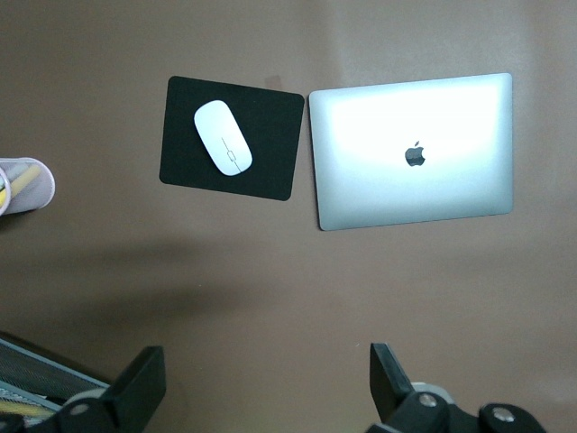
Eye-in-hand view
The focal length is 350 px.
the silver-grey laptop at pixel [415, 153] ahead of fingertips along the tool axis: 0.38 m
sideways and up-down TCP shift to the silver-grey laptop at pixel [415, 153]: right: 0.20 m; up: 0.13 m
